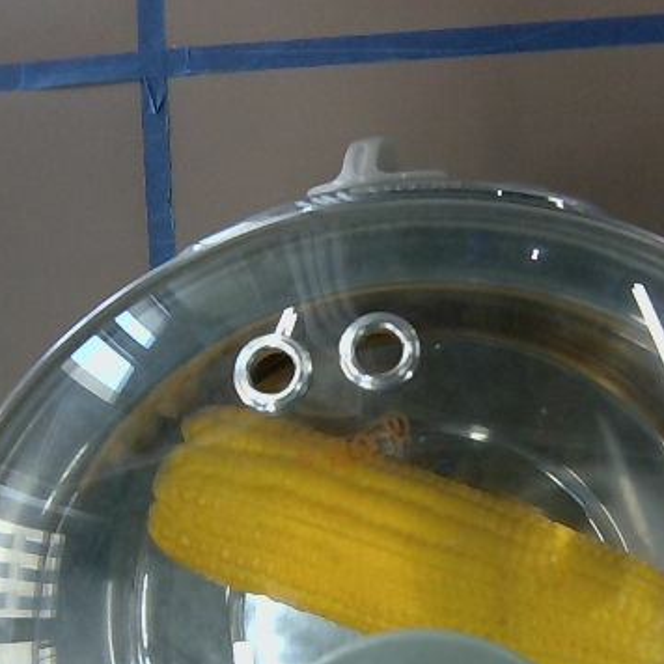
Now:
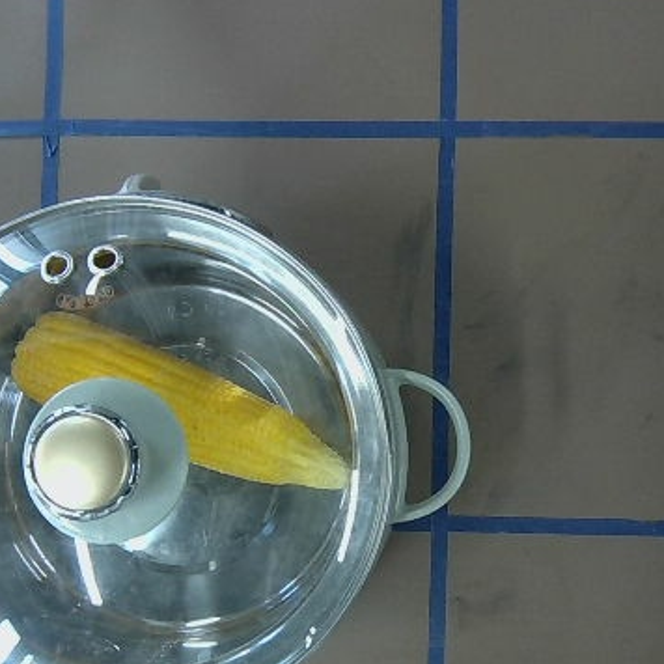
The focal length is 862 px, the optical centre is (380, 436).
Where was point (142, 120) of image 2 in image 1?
[304, 39]
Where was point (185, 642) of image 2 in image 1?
out of view
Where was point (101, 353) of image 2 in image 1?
[315, 488]
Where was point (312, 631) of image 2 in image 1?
out of view
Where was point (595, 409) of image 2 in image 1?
out of view
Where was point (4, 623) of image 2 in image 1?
out of view
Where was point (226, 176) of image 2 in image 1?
[452, 126]
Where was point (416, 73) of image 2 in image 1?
out of view
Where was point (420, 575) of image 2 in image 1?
out of view
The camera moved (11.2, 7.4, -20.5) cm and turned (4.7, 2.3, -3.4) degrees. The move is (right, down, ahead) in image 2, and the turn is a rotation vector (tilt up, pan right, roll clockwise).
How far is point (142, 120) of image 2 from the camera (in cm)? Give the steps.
Match in image 1: (304, 39)
Lens distortion: small
Without the rotation = (304, 39) rotated by (-4.7, -2.3, 3.4) degrees = (293, 116)
Parallax in x = 293 - 142 = 151 px
Pixels from centre = 293 - 380 = -87 px
Depth = (focal length * move right - pixels from centre * move ahead) / parallax = (862 * 11.2 - (-87) * (-20.5)) / 151 = (9654.4 - 1783.5) / 151 = 7870.9 / 151 = 52.1 cm
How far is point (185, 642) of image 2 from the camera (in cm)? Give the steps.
Match in image 1: out of view, so can't triangulate
Estimated depth: about 44.3 cm
